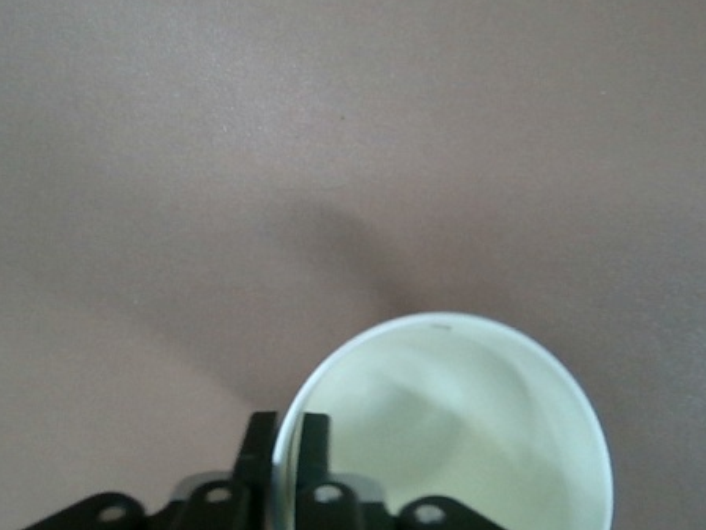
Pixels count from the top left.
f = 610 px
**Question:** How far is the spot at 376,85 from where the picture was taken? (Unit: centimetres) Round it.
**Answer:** The depth is 21cm.

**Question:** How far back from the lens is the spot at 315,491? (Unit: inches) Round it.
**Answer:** The spot at 315,491 sits about 5in away.

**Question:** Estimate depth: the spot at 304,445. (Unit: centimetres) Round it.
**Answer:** I'd say 14cm.

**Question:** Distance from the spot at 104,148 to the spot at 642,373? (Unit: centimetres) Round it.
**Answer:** I'd say 21cm.

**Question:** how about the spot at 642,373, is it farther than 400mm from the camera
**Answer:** No

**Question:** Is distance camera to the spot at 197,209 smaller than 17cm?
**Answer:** No

